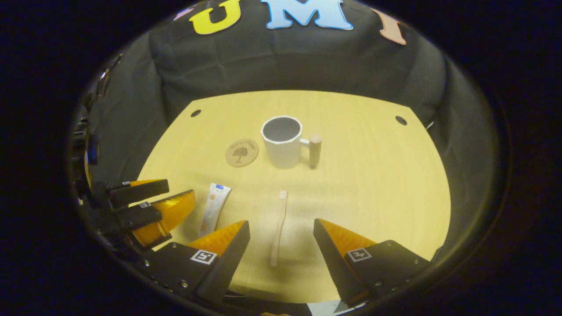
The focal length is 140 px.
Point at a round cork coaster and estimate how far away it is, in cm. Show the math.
Location: (242, 152)
Edges: (225, 158), (258, 147)
Apparent span = sqrt((258 - 225)^2 + (158 - 147)^2) = 35 px
Real span ≈ 8.5 cm
Distance = focal length * real span / apparent span = 140 * 8.5 / 35 = 34.0 cm
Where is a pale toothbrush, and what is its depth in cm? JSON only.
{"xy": [280, 223], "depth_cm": 24.3}
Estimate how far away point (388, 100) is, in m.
0.486
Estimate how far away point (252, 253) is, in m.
0.217
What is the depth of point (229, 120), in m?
0.424
